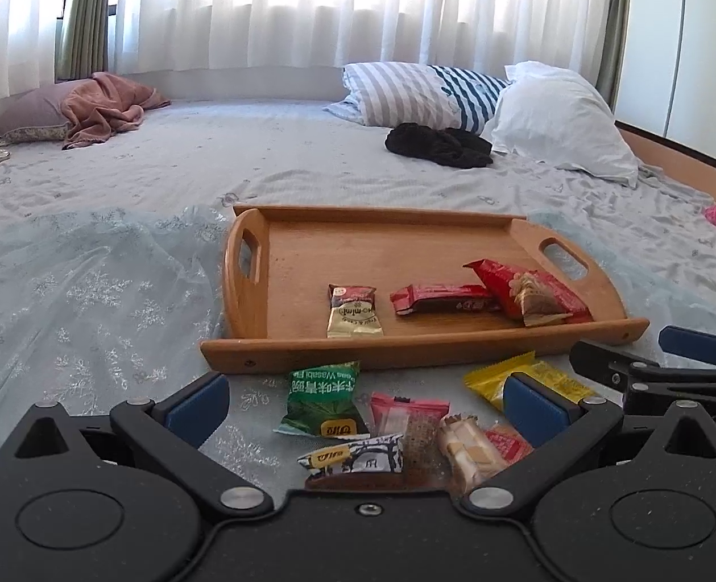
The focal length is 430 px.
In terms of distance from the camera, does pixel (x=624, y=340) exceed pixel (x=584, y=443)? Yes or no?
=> Yes.
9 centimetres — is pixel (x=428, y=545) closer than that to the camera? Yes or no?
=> Yes.
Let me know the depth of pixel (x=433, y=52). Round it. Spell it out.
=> One hundred fifty-four centimetres.
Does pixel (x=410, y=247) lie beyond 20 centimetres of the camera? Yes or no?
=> Yes.
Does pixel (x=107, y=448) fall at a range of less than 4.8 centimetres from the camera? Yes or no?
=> No.
